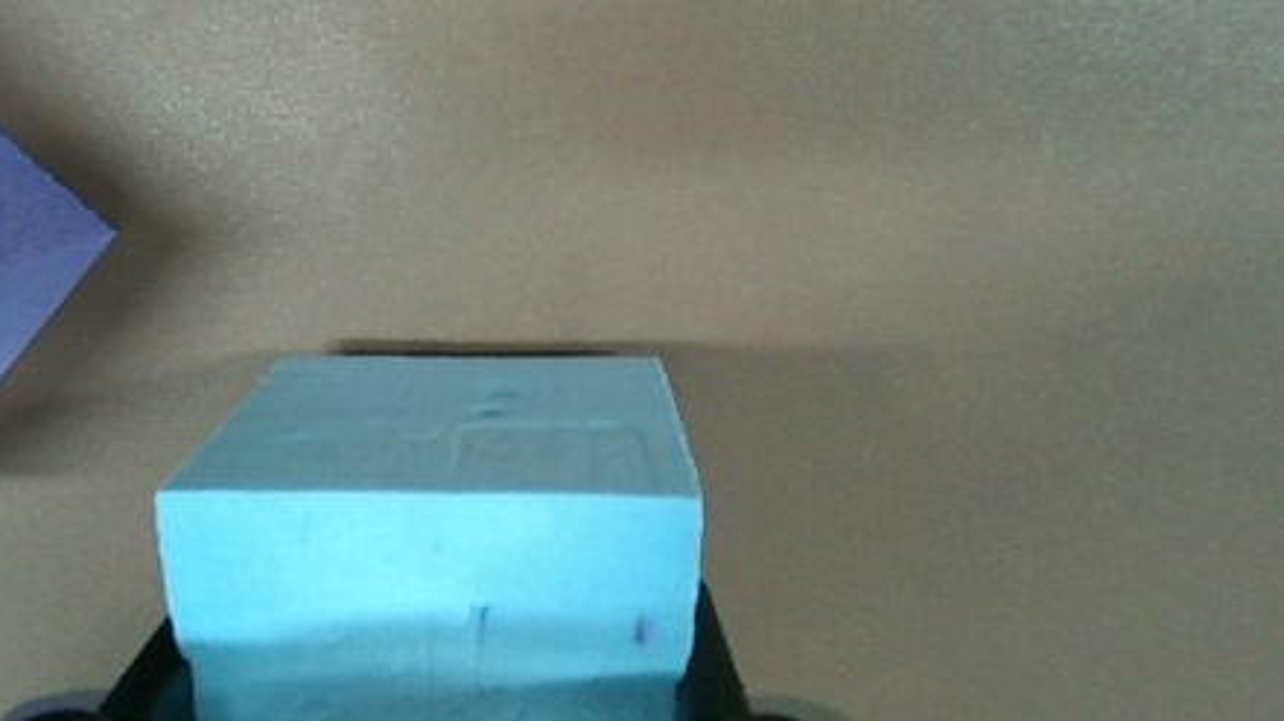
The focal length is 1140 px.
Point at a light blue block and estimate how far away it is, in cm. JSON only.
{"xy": [433, 561], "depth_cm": 12.6}
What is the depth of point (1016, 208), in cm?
18.5
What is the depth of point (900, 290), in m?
0.188
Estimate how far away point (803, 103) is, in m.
0.184
